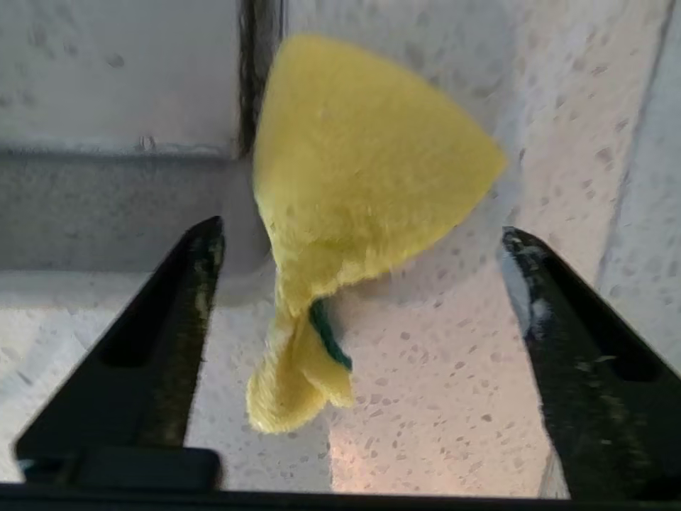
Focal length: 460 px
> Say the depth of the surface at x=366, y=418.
~15.8cm
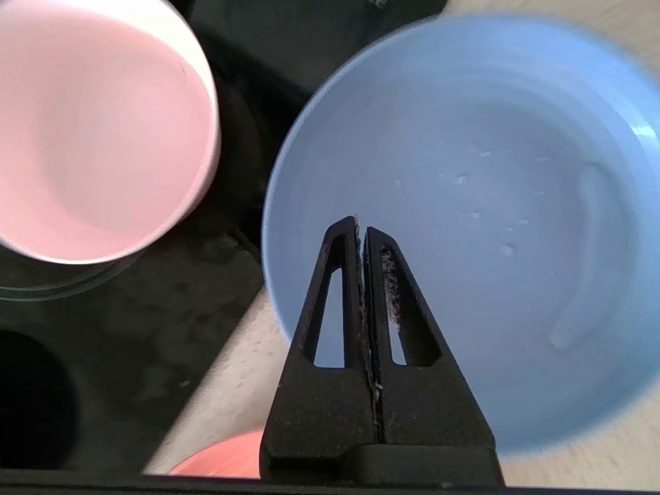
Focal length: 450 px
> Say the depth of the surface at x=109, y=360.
~23.6cm
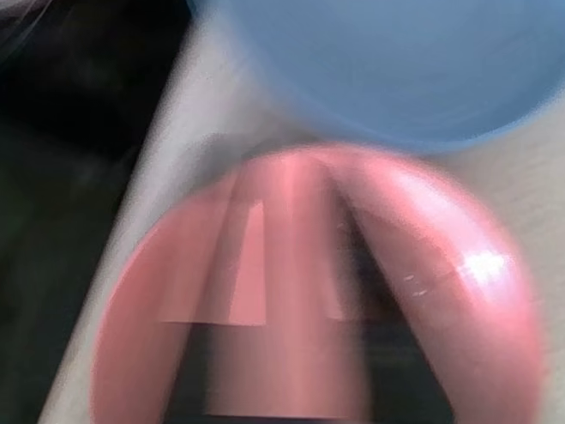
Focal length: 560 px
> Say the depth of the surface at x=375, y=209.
~27.6cm
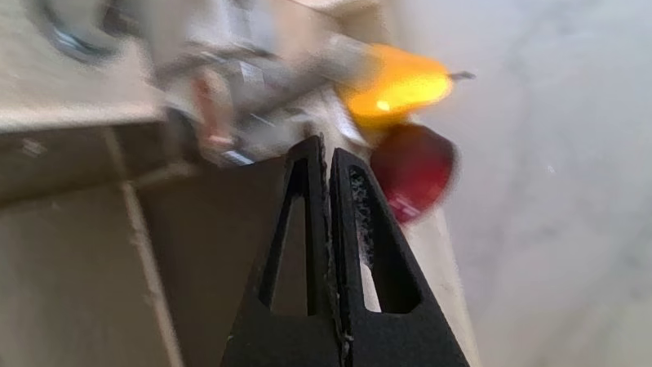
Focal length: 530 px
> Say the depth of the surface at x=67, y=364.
~40.4cm
